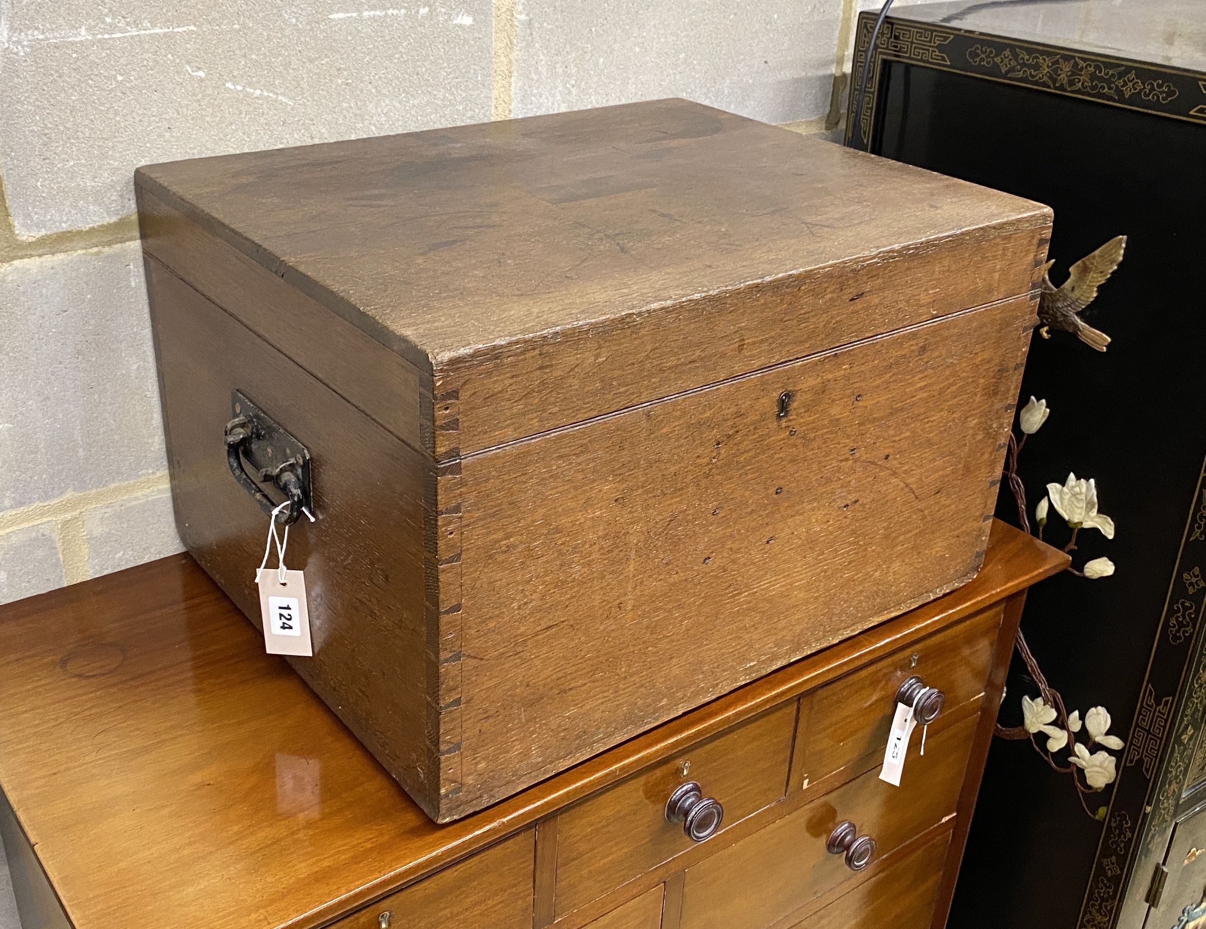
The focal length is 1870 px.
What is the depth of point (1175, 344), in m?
1.417
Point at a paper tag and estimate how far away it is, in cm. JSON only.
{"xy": [898, 745], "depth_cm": 144.6}
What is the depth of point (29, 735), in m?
1.209
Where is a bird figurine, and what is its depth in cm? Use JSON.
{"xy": [1078, 293], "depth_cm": 146.3}
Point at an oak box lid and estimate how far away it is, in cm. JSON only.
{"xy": [600, 245], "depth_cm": 117.3}
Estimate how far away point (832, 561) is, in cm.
129.5
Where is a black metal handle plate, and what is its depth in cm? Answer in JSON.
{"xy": [267, 460], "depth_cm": 122.4}
